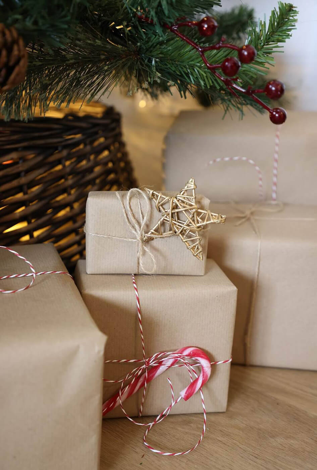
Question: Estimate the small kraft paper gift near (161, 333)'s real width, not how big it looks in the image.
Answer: 19.7 cm.

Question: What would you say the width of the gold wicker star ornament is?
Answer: 9.2 cm.

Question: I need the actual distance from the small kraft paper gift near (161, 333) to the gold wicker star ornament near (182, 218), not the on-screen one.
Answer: 12.7 cm.

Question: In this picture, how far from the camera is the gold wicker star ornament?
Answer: 72.2 cm.

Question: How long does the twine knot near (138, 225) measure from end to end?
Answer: 9.2 cm.

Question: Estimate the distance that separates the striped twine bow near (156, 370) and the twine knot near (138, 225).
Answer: 16.1 cm.

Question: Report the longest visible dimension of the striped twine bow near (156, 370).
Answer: 19.6 cm.

